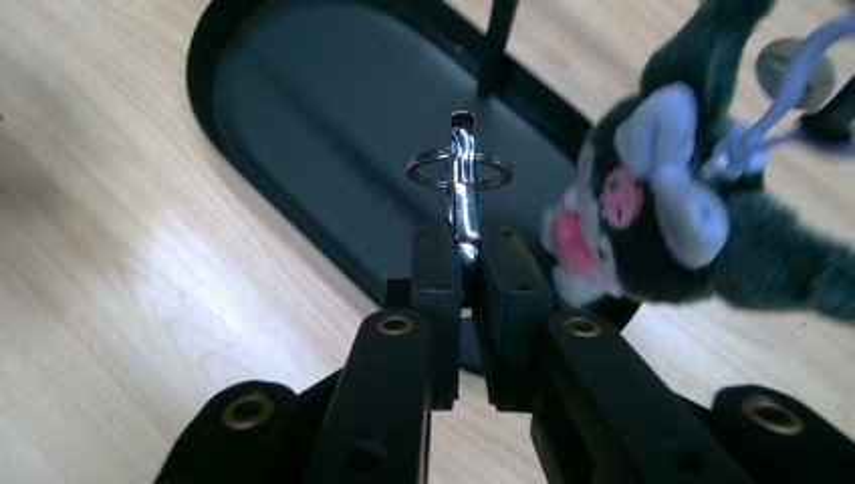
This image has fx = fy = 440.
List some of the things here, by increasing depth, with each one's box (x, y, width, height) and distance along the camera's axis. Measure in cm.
- round metal object: [742, 395, 63, 41], 7.1 cm
- round metal object: [222, 391, 54, 39], 7.2 cm
- round metal object: [377, 317, 38, 20], 9.0 cm
- round metal object: [565, 319, 36, 18], 9.0 cm
- black oval tray: [188, 0, 401, 302], 27.2 cm

